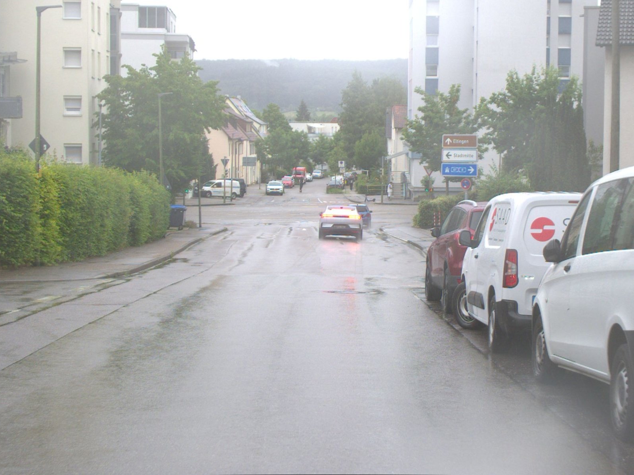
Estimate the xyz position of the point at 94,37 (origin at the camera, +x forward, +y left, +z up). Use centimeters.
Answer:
(7700, 1261, 1126)

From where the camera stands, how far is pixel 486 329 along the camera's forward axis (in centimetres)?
1442

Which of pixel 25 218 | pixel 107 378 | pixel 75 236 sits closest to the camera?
pixel 107 378

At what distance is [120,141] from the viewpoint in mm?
77432

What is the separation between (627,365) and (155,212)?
38.9m

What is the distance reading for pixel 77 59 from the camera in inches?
3045

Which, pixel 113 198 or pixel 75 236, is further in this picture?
pixel 113 198

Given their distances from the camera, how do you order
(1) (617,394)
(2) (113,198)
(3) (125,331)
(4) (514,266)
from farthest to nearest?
(2) (113,198)
(3) (125,331)
(4) (514,266)
(1) (617,394)

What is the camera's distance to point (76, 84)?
253ft

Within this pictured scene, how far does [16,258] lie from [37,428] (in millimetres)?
21110

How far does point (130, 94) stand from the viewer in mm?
78886

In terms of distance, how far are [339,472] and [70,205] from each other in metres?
26.4

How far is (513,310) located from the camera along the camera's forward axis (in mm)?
14398

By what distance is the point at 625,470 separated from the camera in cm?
852

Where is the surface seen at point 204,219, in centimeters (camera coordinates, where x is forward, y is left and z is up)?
(7891, 654, 105)

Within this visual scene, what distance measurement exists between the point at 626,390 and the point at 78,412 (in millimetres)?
4131

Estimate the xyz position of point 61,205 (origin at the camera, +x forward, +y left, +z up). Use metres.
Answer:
(32.83, 6.17, 0.77)

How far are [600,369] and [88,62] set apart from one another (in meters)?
69.8

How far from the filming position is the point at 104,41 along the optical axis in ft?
258

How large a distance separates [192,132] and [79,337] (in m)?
59.8

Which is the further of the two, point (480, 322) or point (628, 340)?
point (480, 322)

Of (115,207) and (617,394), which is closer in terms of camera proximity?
(617,394)

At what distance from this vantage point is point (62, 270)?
30237mm
